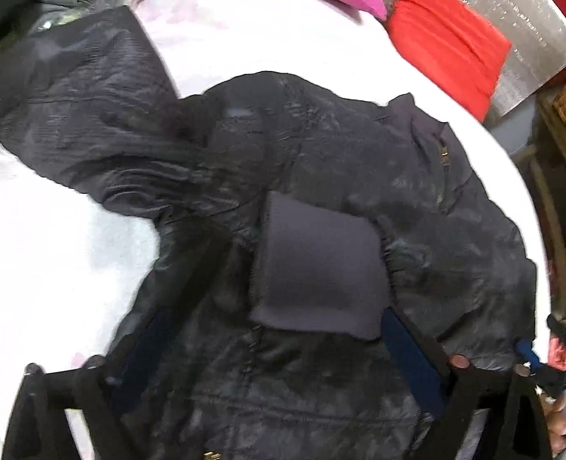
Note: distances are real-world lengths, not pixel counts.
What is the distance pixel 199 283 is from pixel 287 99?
18.5 cm

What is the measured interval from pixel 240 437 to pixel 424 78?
658mm

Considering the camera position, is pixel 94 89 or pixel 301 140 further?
pixel 301 140

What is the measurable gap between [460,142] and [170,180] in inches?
16.26

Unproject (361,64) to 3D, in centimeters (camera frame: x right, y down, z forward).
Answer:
(13.1, -27.4, 34.9)

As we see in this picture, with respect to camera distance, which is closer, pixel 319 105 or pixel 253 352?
pixel 253 352

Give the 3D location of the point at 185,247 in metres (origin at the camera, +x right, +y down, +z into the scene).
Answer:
(-0.052, 0.009, 0.131)

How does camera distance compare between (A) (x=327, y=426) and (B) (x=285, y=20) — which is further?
(B) (x=285, y=20)

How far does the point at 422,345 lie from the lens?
0.259 ft

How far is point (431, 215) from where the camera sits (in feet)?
0.775

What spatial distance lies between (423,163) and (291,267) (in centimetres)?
22.1

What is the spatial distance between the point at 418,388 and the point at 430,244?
0.180 m

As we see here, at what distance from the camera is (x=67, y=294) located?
0.434 ft

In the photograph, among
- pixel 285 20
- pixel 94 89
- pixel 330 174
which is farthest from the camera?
pixel 285 20

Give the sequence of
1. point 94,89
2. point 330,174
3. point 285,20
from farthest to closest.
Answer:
point 285,20
point 330,174
point 94,89

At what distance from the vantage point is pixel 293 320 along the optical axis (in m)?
0.149

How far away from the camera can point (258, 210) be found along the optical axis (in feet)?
0.542

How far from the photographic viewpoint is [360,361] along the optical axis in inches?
6.22

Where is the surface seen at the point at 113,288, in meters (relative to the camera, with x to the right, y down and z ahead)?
(-0.115, 0.039, 0.145)

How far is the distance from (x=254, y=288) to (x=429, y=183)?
0.230 metres

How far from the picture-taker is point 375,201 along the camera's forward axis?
0.708 ft

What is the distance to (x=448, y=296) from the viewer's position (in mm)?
206

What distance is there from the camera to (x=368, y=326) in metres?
0.165
